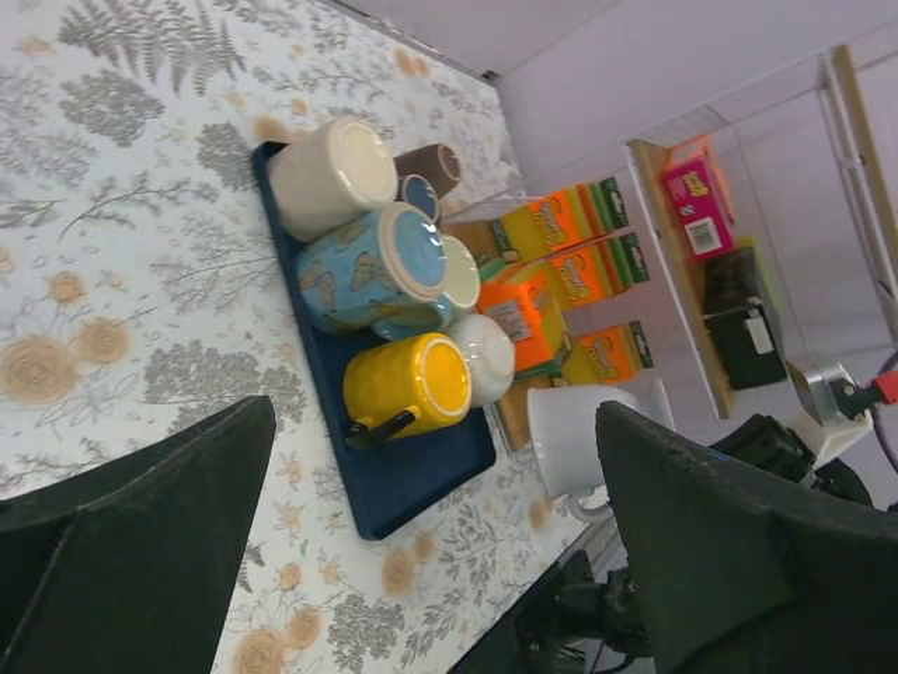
Between the white cup at column 559, row 413 and the yellow mug at column 407, row 386, which has the larger pixel column number, counting from the image's left edge: the white cup at column 559, row 413 or the yellow mug at column 407, row 386?
=> The white cup
Sweeping your gaze from the left side of the picture, which of the white cup at column 559, row 413 or the yellow mug at column 407, row 386 would you notice later?
=> The white cup
